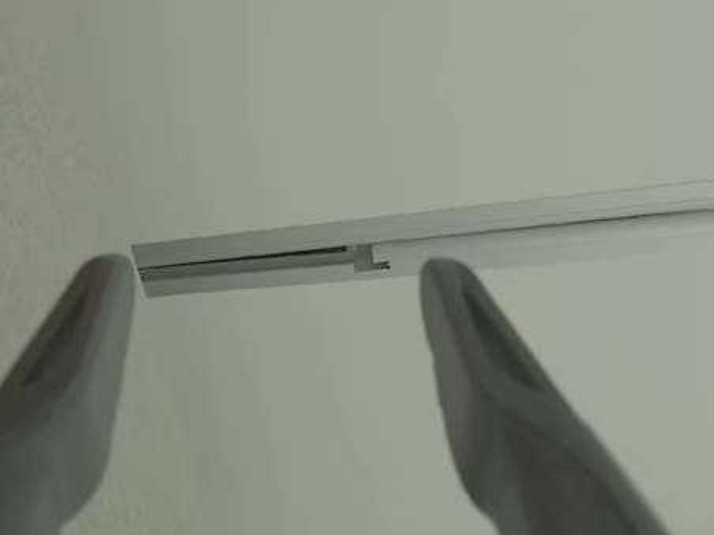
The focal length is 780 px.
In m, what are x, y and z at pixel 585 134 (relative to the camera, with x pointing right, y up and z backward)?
(0.207, 0.122, -0.713)

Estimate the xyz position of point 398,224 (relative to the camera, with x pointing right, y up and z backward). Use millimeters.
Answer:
(40, 42, -752)

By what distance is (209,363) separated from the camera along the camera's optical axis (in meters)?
0.830

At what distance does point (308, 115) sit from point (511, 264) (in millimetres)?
244

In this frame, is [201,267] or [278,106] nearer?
[278,106]

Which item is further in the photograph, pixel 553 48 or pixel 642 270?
pixel 642 270

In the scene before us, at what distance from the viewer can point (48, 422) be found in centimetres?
7.5

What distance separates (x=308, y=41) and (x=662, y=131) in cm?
33.0

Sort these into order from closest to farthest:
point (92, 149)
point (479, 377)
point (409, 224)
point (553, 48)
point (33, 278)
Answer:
point (479, 377), point (33, 278), point (92, 149), point (553, 48), point (409, 224)

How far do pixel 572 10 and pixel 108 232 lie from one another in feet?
1.489

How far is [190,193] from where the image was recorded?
0.729 m

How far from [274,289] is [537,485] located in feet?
2.350

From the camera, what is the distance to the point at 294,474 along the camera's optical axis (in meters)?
0.904

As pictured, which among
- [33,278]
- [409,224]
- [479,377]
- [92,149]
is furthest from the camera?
[409,224]

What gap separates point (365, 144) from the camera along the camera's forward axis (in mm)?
708

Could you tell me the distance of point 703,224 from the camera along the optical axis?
0.732 metres

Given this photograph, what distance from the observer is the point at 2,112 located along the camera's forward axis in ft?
0.925

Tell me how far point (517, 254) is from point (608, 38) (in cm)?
21.4

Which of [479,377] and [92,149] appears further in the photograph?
[92,149]

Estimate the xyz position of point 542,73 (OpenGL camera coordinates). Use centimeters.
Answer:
(16.3, 17.1, -68.2)

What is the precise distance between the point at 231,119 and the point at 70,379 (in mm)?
636

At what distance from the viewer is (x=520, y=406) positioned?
0.274ft

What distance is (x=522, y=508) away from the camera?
0.077m
